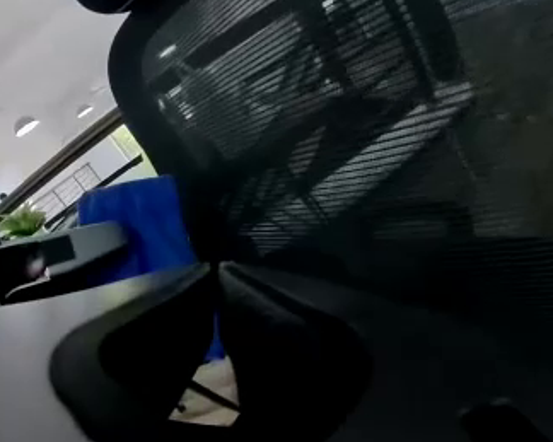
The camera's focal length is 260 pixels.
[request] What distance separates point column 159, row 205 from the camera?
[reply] approx. 214 mm
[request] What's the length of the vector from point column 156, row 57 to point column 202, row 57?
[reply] approx. 63 mm
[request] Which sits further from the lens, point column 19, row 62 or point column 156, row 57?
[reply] point column 19, row 62
